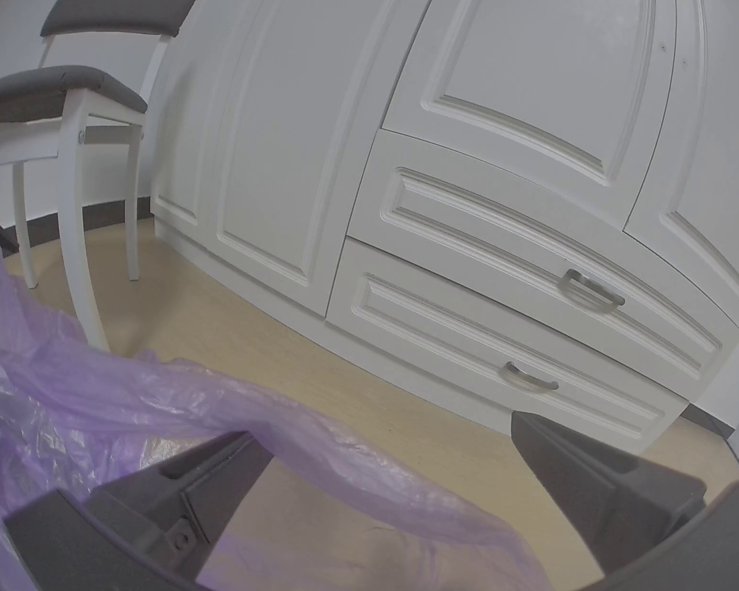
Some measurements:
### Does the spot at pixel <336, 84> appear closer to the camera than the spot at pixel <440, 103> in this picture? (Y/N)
N

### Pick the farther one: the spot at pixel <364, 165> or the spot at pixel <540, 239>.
Between the spot at pixel <540, 239> and the spot at pixel <364, 165>, the one that lies farther from the camera is the spot at pixel <364, 165>.

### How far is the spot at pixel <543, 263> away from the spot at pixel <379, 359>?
The estimated distance from the spot at pixel <379, 359> to the spot at pixel <543, 263> is 346 mm.

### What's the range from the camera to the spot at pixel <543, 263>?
The spot at pixel <543, 263> lies at roughly 299 mm from the camera.

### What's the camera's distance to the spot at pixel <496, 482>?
The camera is separated from the spot at pixel <496, 482> by 337 mm.

